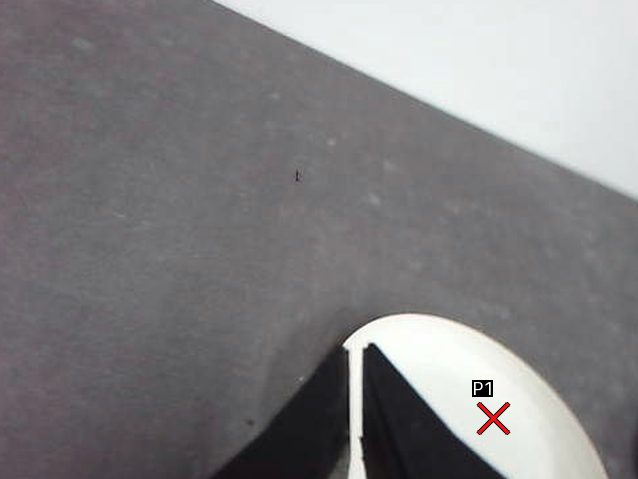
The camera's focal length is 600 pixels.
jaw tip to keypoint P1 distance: 12.9 inches.
